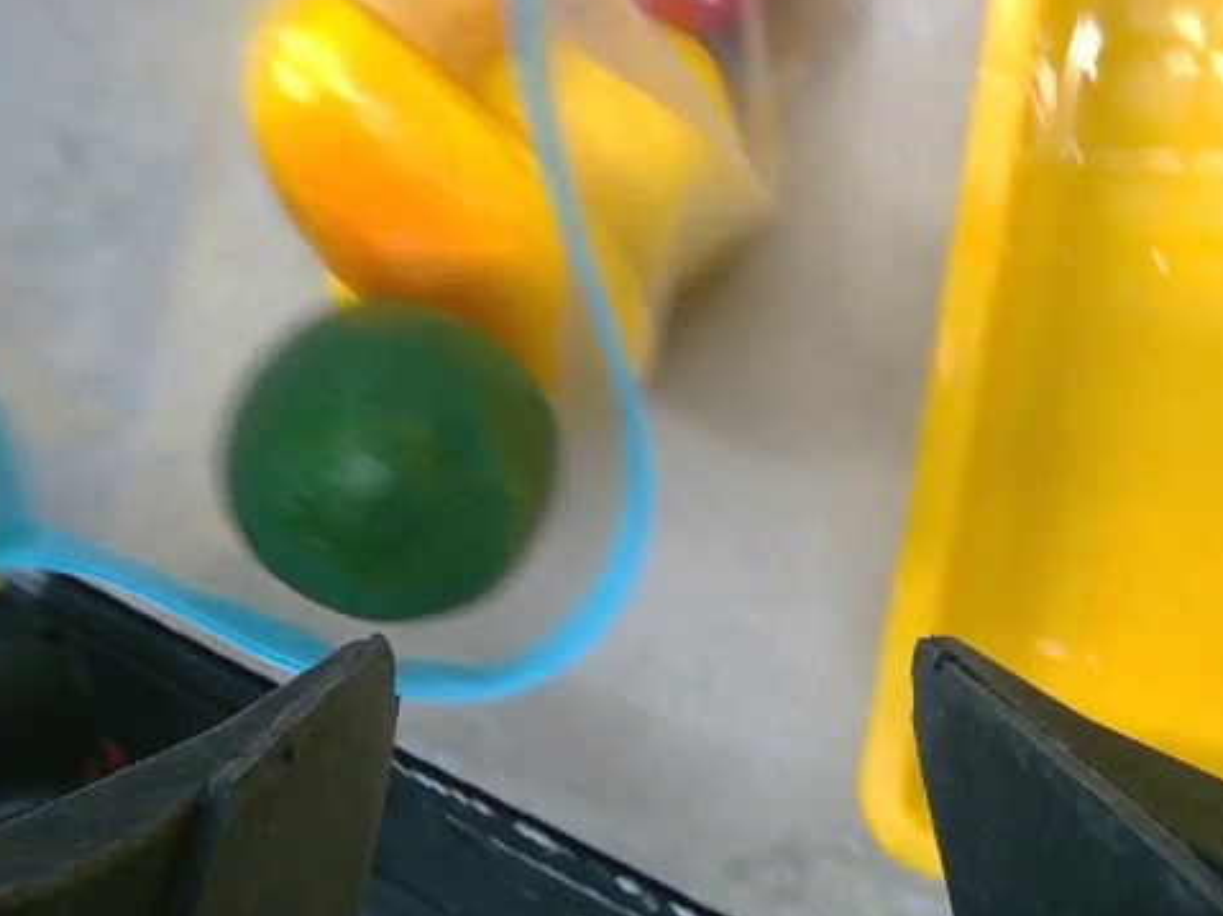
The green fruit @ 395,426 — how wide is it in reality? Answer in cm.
6.0 centimeters

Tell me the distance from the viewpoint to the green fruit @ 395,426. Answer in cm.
19.7 centimeters

